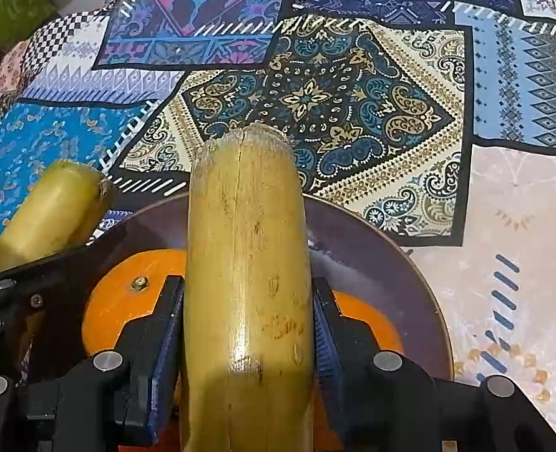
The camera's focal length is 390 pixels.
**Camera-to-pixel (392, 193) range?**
About 8.5 inches from the camera.

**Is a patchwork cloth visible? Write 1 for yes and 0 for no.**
1

